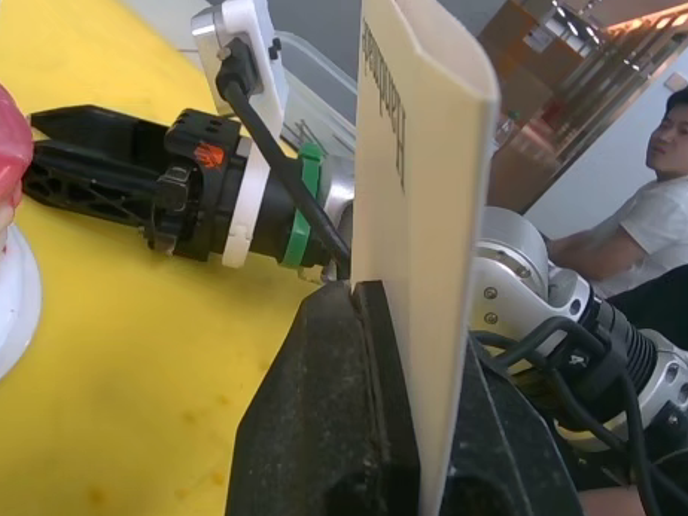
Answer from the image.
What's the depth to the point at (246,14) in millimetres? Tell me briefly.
Depth: 223 millimeters.
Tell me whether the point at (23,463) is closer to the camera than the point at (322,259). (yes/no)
Yes.
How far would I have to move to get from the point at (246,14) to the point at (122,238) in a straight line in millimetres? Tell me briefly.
About 108 millimeters apart.
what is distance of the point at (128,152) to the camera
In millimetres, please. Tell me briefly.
Roughly 250 millimeters.
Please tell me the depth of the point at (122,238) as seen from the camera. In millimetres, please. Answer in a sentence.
The point at (122,238) sits about 252 millimeters away.
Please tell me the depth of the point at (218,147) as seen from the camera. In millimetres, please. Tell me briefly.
About 236 millimeters.
